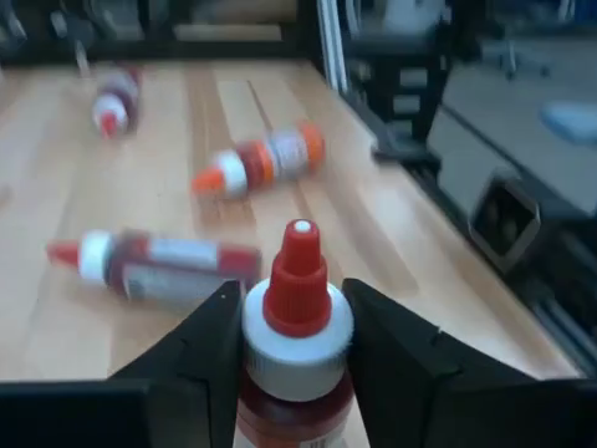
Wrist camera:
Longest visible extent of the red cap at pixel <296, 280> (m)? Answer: 0.026
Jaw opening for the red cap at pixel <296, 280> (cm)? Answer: 1.2
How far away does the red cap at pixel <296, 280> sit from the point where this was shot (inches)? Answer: 3.3
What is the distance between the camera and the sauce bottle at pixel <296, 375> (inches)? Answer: 3.5
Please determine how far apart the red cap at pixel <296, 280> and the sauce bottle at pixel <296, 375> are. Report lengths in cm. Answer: 2.3
